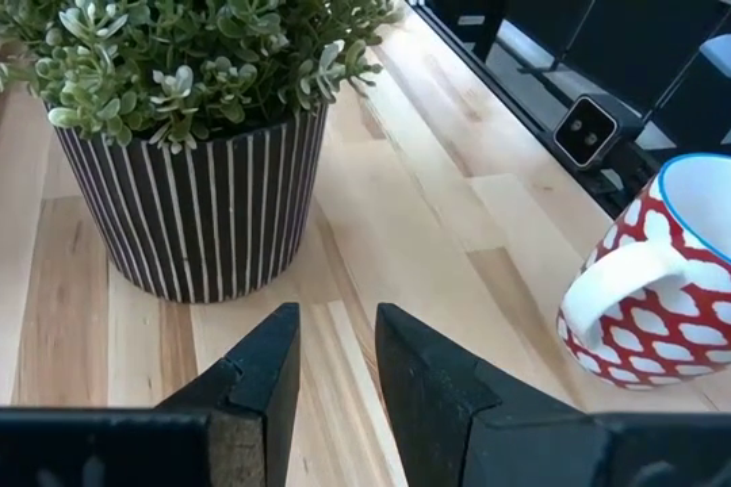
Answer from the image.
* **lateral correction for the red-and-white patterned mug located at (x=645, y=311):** 14.3 centimetres to the right
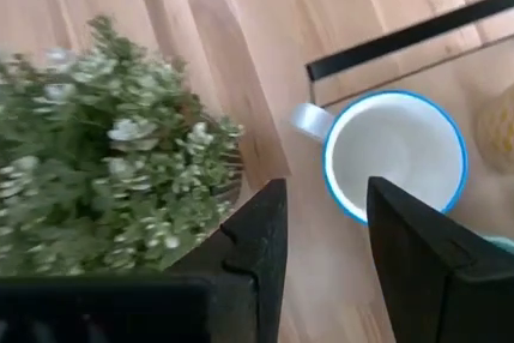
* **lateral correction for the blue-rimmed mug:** 5.5 centimetres to the right
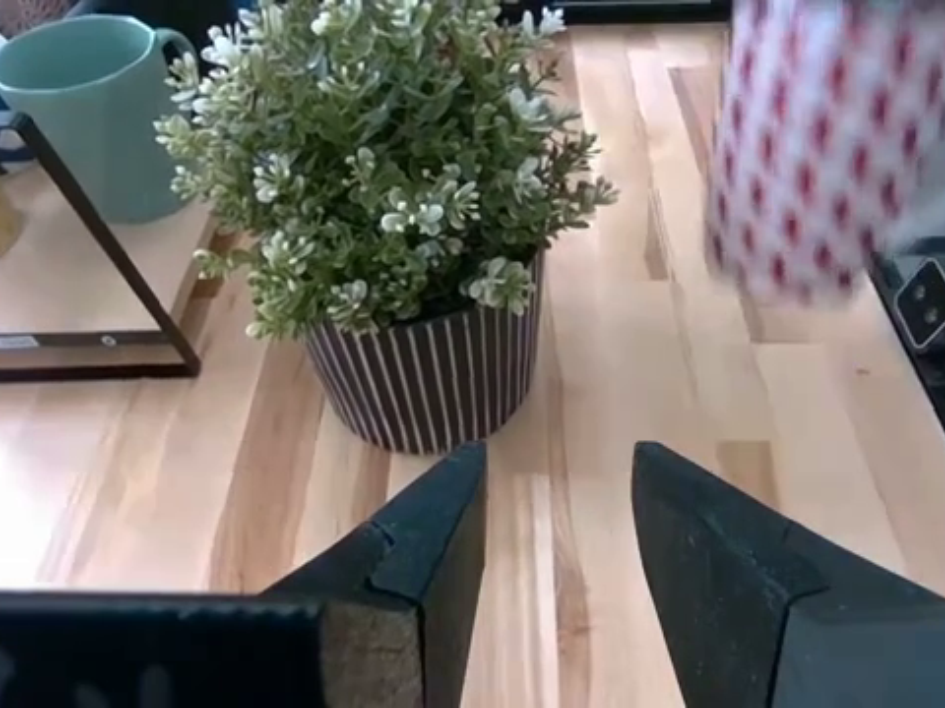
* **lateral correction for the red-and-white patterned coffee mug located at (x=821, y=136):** 9.8 centimetres to the right
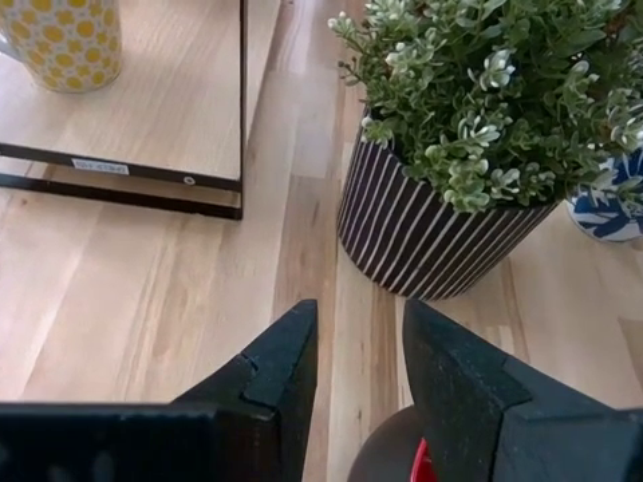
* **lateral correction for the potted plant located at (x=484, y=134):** 5.6 centimetres to the right
